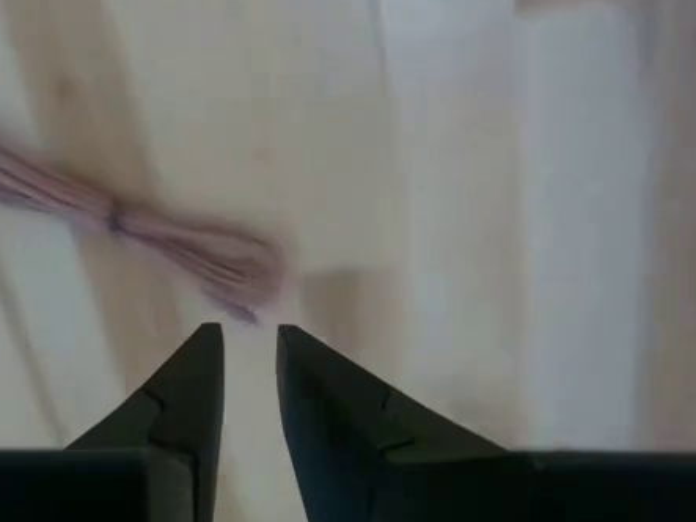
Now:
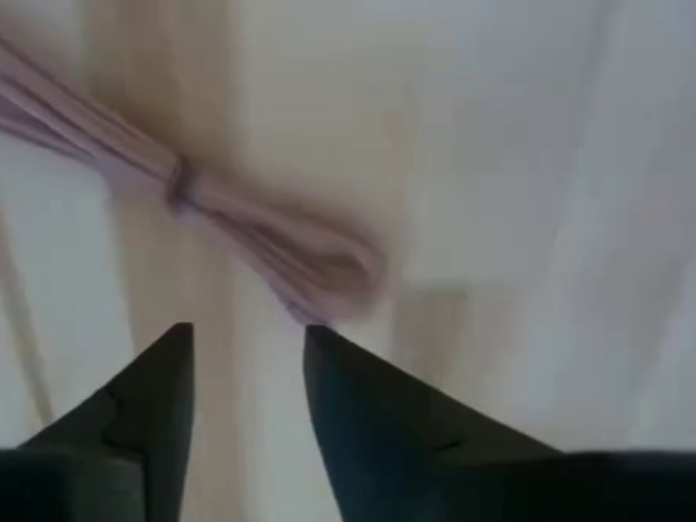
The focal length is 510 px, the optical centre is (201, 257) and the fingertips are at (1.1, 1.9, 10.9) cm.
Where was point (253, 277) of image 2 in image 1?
[186, 282]
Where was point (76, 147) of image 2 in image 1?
[43, 203]
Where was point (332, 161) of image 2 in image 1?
[223, 185]
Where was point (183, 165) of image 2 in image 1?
[115, 205]
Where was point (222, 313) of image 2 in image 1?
[170, 313]
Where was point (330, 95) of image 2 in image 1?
[211, 139]
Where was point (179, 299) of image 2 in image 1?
[138, 307]
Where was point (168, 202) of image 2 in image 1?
[111, 234]
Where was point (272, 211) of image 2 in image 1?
[187, 229]
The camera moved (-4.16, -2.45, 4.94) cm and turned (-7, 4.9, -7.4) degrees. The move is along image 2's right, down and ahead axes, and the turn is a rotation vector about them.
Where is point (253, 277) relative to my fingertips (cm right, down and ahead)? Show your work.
Same point in image 1: (186, 282)
Lens distortion: small
Corrected for the turn = (186, 282) rotated by (7, -4.9, 7.4) degrees = (143, 215)
Parallax in x = 143 − 253 = -110 px
Pixels from centre = 143 − 201 = -58 px
Depth = (focal length × move right − pixels from centre × move ahead) ÷ parallax = (510 × (-4.16) − (-58) × 4.94) ÷ (-110) = (-2121.6 − (-286.52)) ÷ (-110) = -1835.08 ÷ (-110) = 16.7 cm
Right of the camera = (x − centre x) × depth ÷ focal length = (253 − 201) × 16.7 ÷ 510 = 1.7 cm
Down from the camera = (y − centre y) × depth ÷ focal length = (277 − 257) × 16.7 ÷ 510 = 0.7 cm
Offset = (right, down, depth) − fingertips = (1.7, 0.7, 16.7) − (1.1, 1.9, 10.9) = (0.6, -1.2, 5.8) cm
Would the fingertips close on that exact spot? no
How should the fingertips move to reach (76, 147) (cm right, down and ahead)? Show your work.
Same point in image 1: (43, 203)
Lens distortion: small
Corrected for the turn = (43, 203) rotated by (7, -4.9, 7.4) degrees = (2, 112)
Parallax in x = 2 − 76 = -74 px
Pixels from centre = 2 − 201 = -199 px
Depth = (focal length × move right − pixels from centre × move ahead) ÷ parallax = (510 × (-4.16) − (-199) × 4.94) ÷ (-74) = (-2121.6 − (-983.06)) ÷ (-74) = -1138.54 ÷ (-74) = 15.4 cm
Right of the camera = (x − centre x) × depth ÷ focal length = (76 − 201) × 15.4 ÷ 510 = -3.8 cm
Down from the camera = (y − centre y) × depth ÷ focal length = (147 − 257) × 15.4 ÷ 510 = -3.3 cm
Offset = (right, down, depth) − fingertips = (-3.8, -3.3, 15.4) − (1.1, 1.9, 10.9) = (-4.9, -5.2, 4.5) cm
Would the fingertips close on that exact spot? no
